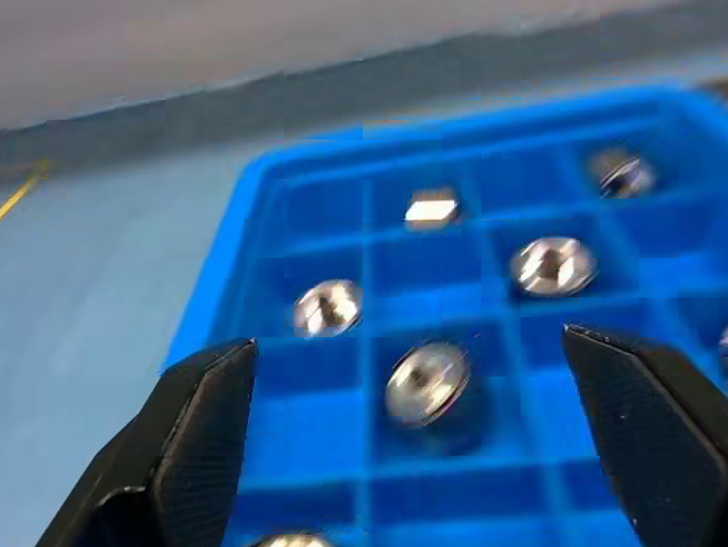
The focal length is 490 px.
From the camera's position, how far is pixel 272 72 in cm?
54.8

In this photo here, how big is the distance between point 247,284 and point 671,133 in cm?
21.5

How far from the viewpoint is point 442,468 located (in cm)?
14.2

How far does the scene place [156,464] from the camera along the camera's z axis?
6.1 cm

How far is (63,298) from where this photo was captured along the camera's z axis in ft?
1.032

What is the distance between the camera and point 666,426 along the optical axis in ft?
0.226

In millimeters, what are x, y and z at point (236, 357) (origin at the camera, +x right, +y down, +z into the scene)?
(-24, 16, 91)

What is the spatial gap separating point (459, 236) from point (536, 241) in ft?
0.112

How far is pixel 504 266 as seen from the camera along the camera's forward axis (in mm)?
224

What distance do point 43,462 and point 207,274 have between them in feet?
0.387

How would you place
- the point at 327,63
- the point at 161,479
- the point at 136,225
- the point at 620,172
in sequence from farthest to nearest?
the point at 327,63
the point at 136,225
the point at 620,172
the point at 161,479

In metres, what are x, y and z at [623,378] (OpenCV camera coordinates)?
(0.044, 0.018, 0.081)

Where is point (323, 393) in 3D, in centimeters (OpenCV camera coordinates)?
(-1.7, 5.1, 20.5)

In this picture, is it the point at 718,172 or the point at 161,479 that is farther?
the point at 718,172

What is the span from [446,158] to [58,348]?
24.3 centimetres

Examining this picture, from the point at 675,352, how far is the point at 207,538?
79 mm

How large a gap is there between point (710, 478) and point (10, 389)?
310 mm

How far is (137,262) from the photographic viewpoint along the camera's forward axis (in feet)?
1.084

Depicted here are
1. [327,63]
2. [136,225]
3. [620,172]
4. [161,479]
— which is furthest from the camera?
[327,63]

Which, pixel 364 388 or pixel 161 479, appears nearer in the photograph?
pixel 161 479

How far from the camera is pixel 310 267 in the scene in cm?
23.3

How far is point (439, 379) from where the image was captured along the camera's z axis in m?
0.173
